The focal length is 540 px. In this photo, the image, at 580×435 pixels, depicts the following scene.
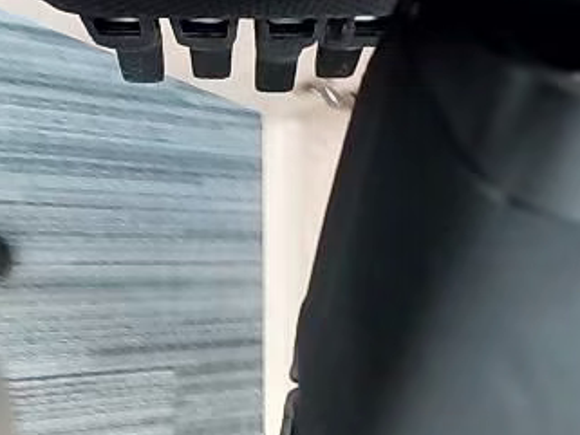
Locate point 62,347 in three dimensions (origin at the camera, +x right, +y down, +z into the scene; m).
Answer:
(-0.242, 0.137, 0.560)

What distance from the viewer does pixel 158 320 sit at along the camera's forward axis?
614 millimetres

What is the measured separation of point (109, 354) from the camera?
1.920 feet

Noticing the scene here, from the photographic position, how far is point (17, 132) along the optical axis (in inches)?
21.42

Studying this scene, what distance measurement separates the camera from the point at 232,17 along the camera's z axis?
0.080 meters

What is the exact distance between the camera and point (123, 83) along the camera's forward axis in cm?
60.4

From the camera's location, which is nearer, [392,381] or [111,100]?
[392,381]

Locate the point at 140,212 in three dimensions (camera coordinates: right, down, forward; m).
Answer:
(-0.174, -0.007, 0.608)

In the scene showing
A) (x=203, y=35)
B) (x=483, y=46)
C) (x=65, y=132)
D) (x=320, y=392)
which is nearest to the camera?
(x=483, y=46)

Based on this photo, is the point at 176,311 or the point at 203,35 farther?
the point at 176,311

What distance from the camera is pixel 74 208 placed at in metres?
0.571

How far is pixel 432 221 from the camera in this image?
0.171 feet

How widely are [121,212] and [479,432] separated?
1.898ft

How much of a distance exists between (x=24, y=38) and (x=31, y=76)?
1.72 inches

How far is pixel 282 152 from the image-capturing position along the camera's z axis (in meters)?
0.665

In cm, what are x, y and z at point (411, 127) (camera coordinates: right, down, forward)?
(1.1, -0.9, 5.2)

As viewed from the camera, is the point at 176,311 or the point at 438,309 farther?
the point at 176,311

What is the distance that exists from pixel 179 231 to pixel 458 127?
602mm

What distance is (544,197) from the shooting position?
47 millimetres

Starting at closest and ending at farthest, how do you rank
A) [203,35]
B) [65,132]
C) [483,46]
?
1. [483,46]
2. [203,35]
3. [65,132]

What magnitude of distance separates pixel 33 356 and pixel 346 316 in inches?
22.45

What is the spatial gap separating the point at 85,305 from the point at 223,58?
51.1cm
